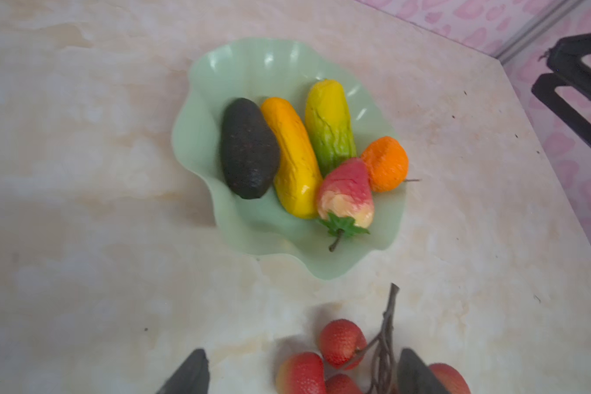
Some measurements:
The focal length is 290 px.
* **the avocado width across:** 51 mm
* **the avocado overall length:** 88 mm
* **the avocado at x=249, y=148–the orange at x=386, y=157 distance:** 128 mm
* **the orange at x=386, y=157 depth (from camera):** 278 mm
* **sensor-to-bowl distance:** 290 mm
